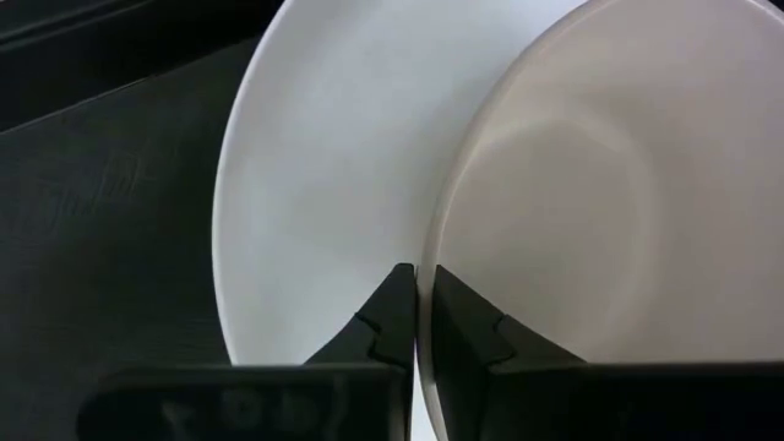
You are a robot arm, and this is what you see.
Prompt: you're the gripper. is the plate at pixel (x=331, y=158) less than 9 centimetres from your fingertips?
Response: Yes

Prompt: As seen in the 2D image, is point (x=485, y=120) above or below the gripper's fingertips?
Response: Above

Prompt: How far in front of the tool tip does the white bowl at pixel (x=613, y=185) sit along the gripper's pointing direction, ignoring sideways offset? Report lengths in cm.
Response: 4.5 centimetres

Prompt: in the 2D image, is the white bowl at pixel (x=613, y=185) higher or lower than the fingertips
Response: Higher

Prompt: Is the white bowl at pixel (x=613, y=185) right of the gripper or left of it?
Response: Right

